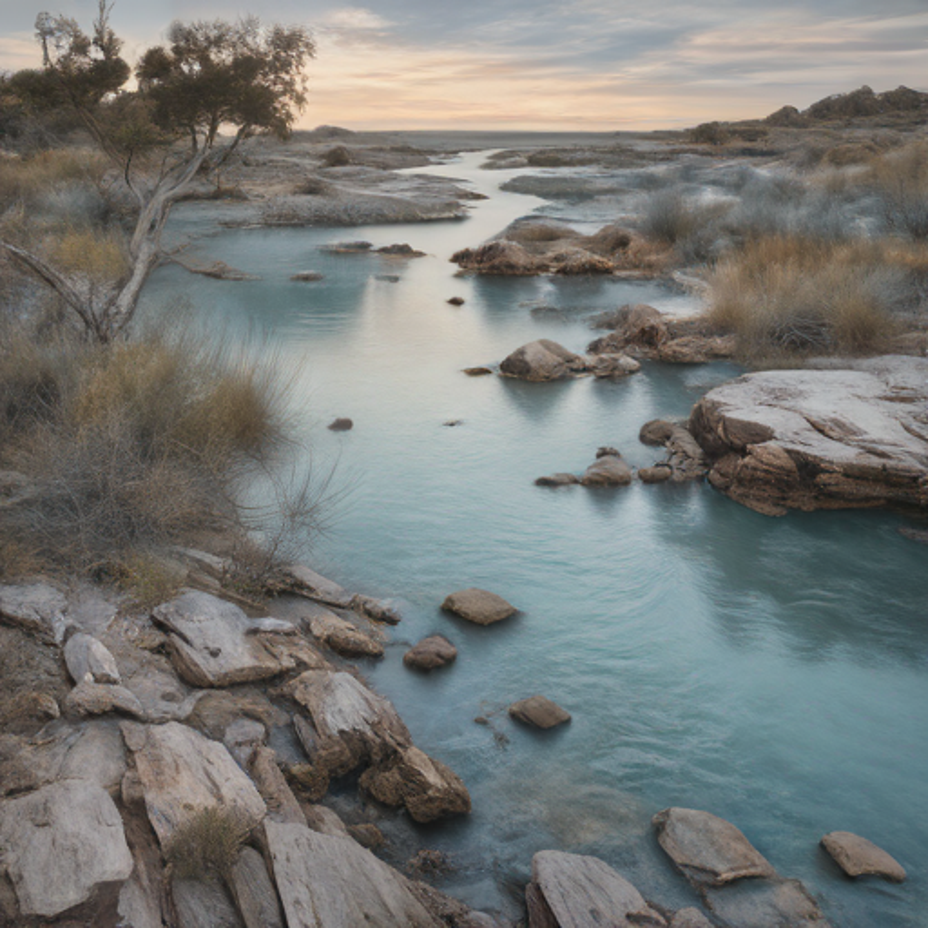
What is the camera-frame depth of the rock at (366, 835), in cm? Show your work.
Edges: (353, 824), (381, 848)
Physical span parallel to the image plane ≈ 16.8 cm
Span in pixels = sqrt((381 - 353)^2 + (848 - 824)^2) = 37 px
Focal length ≈ 790 px
Distance = focal length * physical span / span in pixels = 790 * 16.8 / 37 = 358.7 cm
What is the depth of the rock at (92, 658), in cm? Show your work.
Edges: (63, 658), (114, 658)
Physical span parallel to the image plane ≈ 24.5 cm
Span in pixels = 114 - 63 = 51 px
Distance = focal length * physical span / span in pixels = 790 * 24.5 / 51 = 379.5 cm
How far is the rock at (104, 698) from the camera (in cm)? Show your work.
Edges: (63, 704), (143, 708)
Physical span parallel to the image plane ≈ 35.7 cm
Span in pixels = sqrt((143 - 63)^2 + (708 - 704)^2) = 80 px
Distance = focal length * physical span / span in pixels = 790 * 35.7 / 80 = 352.5 cm
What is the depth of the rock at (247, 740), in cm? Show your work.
Edges: (262, 723), (236, 762)
Physical span parallel to the image plane ≈ 22.0 cm
Span in pixels = sqrt((262 - 236)^2 + (762 - 723)^2) = 47 px
Distance = focal length * physical span / span in pixels = 790 * 22.0 / 47 = 369.8 cm
